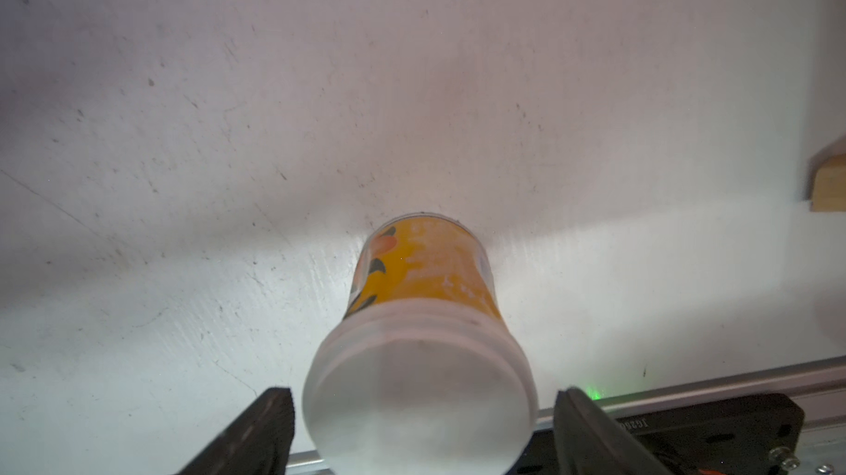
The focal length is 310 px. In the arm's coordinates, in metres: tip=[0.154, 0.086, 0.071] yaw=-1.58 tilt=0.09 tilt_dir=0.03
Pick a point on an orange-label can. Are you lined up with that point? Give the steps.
Orange-label can: at (424, 258)
Spot straight below the gripper: (434, 286)
Error right in the image ≈ -0.003 m
Error up in the image ≈ 0.035 m
Image right, in the arm's axes = (cos(yaw), sin(yaw)) = (cos(-1.58), sin(-1.58)) = (-0.009, -1.000)
Image up, in the arm's axes = (-sin(yaw), cos(yaw)) = (1.000, -0.009)
Move = error right × image right + error up × image up = -0.003 × (-0.009, -1.000) + 0.035 × (1.000, -0.009) = (0.035, 0.003) m
New position = tip + move = (0.154, 0.086) + (0.035, 0.003) = (0.189, 0.089) m
Length of the move = √(0.035² + 0.003²) = 0.035 m
Lined up (within 0.02 m)? 0.035 ≥ 0.02, so no
